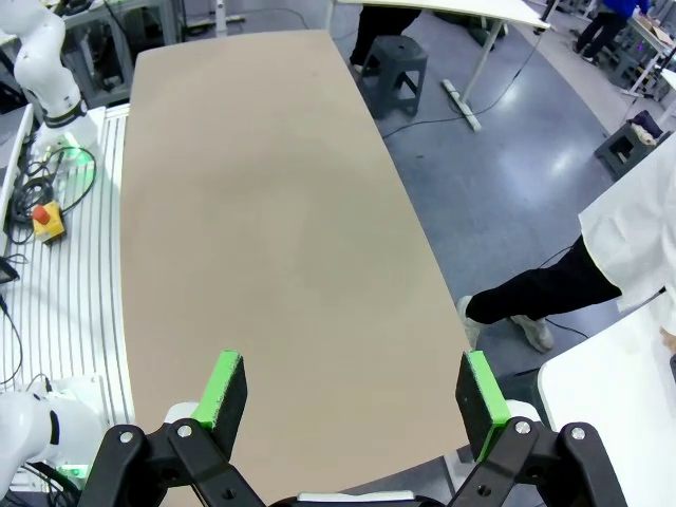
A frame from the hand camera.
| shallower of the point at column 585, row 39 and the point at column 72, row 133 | point at column 72, row 133 |
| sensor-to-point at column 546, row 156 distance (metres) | 2.31 |
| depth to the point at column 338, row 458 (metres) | 0.55 |
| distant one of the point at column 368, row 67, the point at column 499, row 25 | point at column 368, row 67 |
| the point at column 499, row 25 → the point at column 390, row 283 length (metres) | 1.89 |
